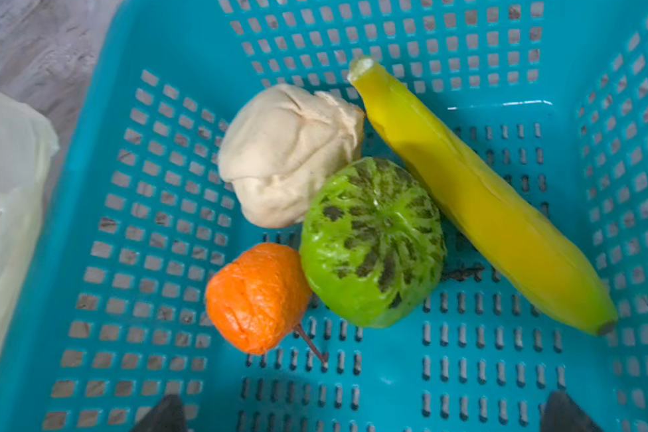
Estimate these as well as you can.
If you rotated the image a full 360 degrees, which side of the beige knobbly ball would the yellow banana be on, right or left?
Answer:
right
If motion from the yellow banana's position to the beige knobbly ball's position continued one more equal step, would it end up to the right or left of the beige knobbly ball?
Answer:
left
